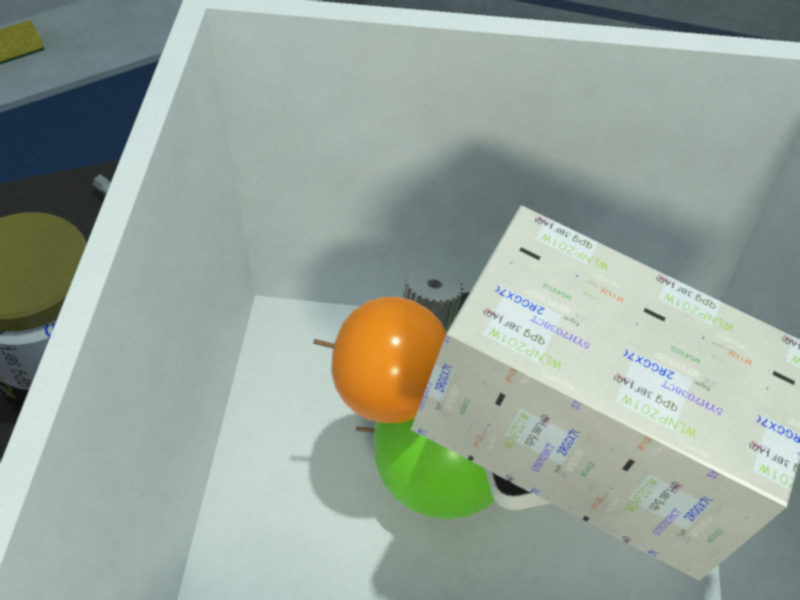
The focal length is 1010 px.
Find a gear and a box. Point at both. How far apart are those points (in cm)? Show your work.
Gear: at (435, 293), depth ~ 50.7 cm
Box: at (619, 396), depth ~ 35.3 cm
Difference across the image ~ 7.0 cm
Depth difference = 50.7 - 35.3 = 15.4 cm
Total distance = sqrt(difference across the image**2 + depth difference**2) = sqrt(7.0**2 + 15.4**2) = 16.9 cm
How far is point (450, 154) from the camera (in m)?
0.513
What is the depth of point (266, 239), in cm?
58.6
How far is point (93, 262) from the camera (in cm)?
36.9
